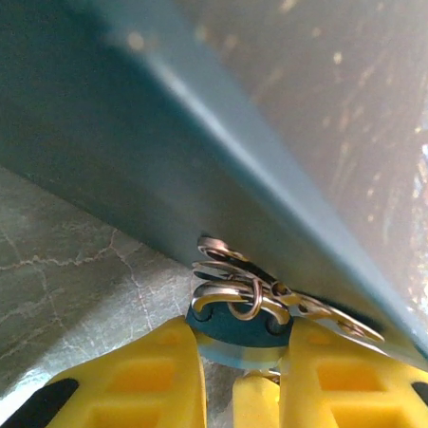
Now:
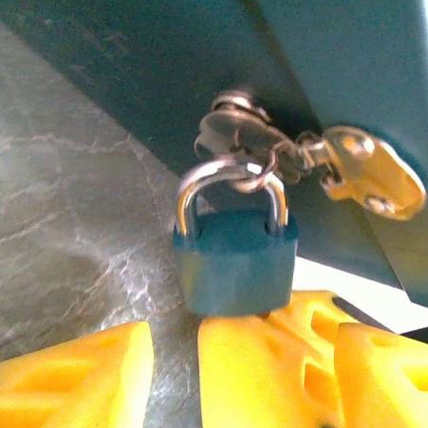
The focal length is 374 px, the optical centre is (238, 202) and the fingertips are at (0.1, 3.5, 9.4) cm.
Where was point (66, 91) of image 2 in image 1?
[50, 215]
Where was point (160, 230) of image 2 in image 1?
[147, 320]
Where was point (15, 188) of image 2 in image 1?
[3, 312]
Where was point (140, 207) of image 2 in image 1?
[126, 304]
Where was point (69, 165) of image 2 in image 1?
[55, 280]
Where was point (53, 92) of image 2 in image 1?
[38, 218]
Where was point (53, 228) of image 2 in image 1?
[40, 341]
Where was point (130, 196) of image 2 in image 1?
[115, 297]
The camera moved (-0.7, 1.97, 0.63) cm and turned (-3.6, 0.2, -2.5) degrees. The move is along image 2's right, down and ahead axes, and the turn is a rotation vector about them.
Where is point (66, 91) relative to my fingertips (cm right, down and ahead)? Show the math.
Same point in image 1: (50, 215)
Lens distortion: small
Without the rotation = (50, 215) rotated by (3.6, -0.2, 2.5) degrees = (48, 183)
Disparity in y = 183 − 91 = 92 px
Pixels from centre = 183 − 202 = -19 px
Depth = (focal length × move down − pixels from centre × move ahead) ÷ disparity = (374 × 1.97 − (-19) × 0.63) ÷ 92 = (736.78 − (-11.97)) ÷ 92 = 748.75 ÷ 92 = 8.1 cm
Right of the camera = (x − centre x) × depth ÷ focal length = (66 − 238) × 8.1 ÷ 374 = -3.7 cm
Down from the camera = (y − centre y) × depth ÷ focal length = (91 − 202) × 8.1 ÷ 374 = -2.4 cm
Offset = (right, down, depth) − fingertips = (-3.7, -2.4, 8.1) − (0.1, 3.5, 9.4) = (-3.8, -5.9, -1.3) cm
Would the fingertips close on that exact spot? no
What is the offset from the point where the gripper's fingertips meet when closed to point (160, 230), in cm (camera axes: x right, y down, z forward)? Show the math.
Same point in image 1: (147, 320)
Lens distortion: small
Without the rotation = (147, 320) rotated by (3.6, -0.2, 2.5) degrees = (143, 291)
Disparity in y = 291 − 230 = 61 px
Pixels from centre = 291 − 202 = 89 px
Depth = (focal length × move down − pixels from centre × move ahead) ÷ disparity = (374 × 1.97 − 89 × 0.63) ÷ 61 = (736.78 − 56.07) ÷ 61 = 680.71 ÷ 61 = 11.2 cm
Right of the camera = (x − centre x) × depth ÷ focal length = (160 − 238) × 11.2 ÷ 374 = -2.3 cm
Down from the camera = (y − centre y) × depth ÷ focal length = (230 − 202) × 11.2 ÷ 374 = 0.8 cm
Offset = (right, down, depth) − fingertips = (-2.3, 0.8, 11.2) − (0.1, 3.5, 9.4) = (-2.4, -2.7, 1.8) cm
Would the fingertips close on that exact spot? no
